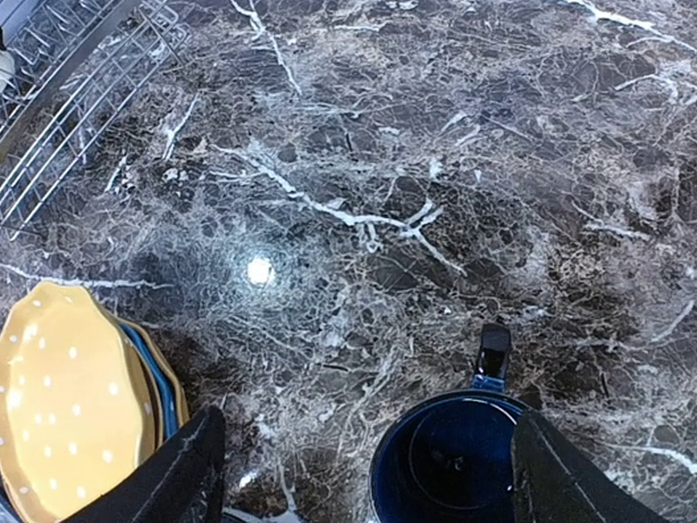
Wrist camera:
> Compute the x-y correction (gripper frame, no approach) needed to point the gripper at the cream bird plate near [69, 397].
Left: 209 millimetres, down: 142 millimetres
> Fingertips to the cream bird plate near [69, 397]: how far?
274 millimetres
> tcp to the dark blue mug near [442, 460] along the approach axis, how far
92 millimetres
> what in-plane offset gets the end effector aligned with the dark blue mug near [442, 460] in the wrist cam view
Right: 45 millimetres, down: 157 millimetres
